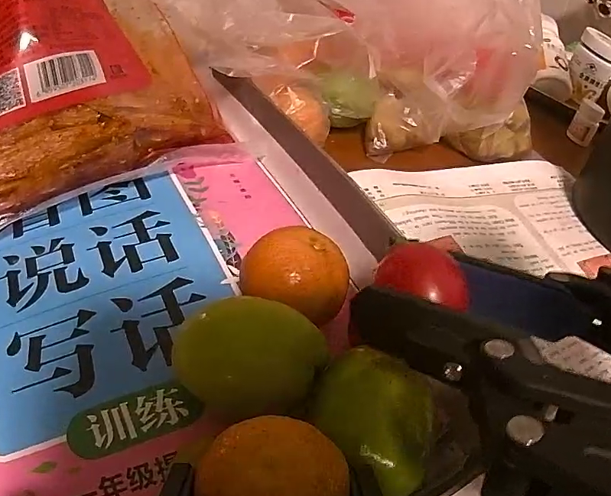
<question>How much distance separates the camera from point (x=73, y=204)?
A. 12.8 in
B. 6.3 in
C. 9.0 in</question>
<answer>C</answer>
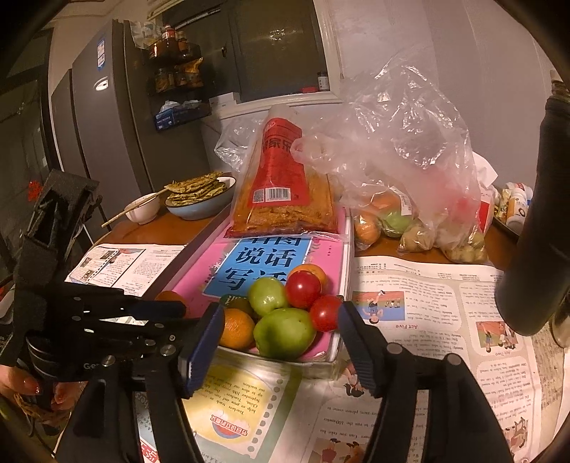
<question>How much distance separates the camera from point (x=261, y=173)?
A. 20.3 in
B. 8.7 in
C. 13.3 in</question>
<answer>C</answer>
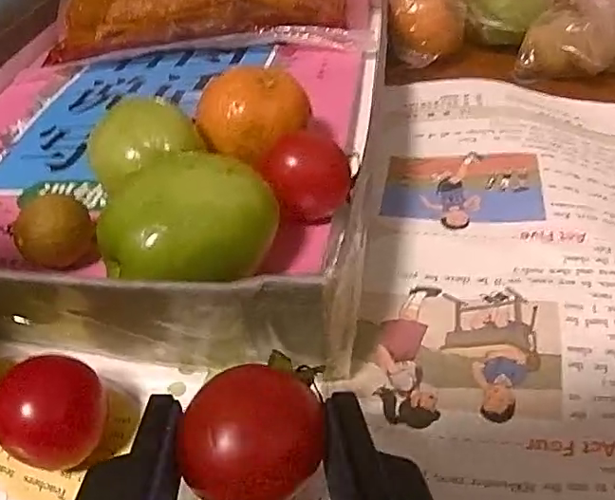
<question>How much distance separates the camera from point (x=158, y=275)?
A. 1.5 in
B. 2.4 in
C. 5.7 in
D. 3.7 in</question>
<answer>C</answer>
